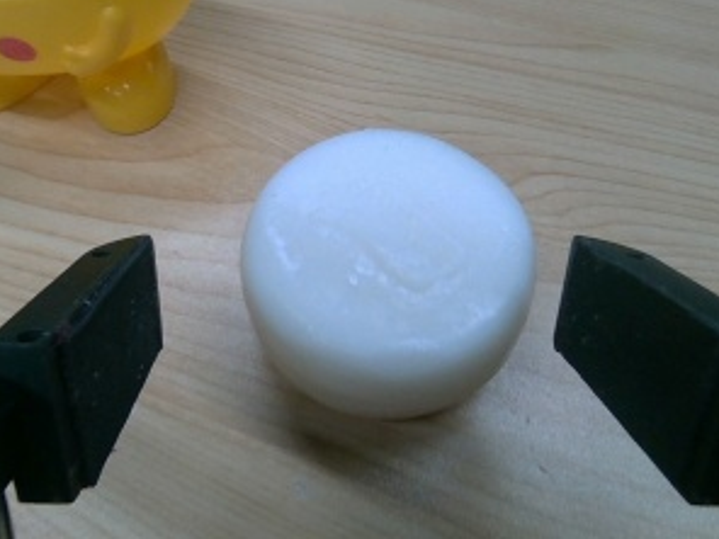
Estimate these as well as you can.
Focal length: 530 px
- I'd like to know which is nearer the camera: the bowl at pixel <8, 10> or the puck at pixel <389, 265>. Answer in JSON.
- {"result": "puck"}
